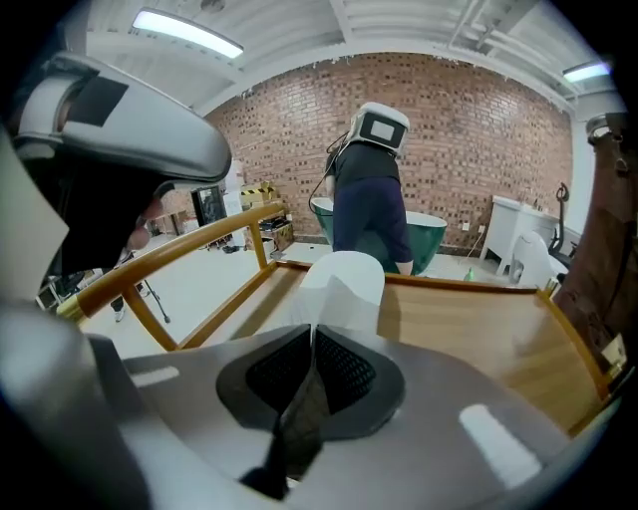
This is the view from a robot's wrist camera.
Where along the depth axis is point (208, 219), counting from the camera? 91.3 in
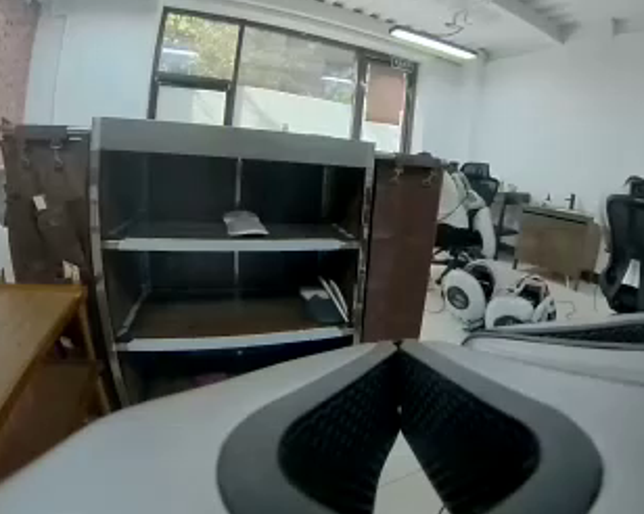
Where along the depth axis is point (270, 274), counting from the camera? 52.8 in
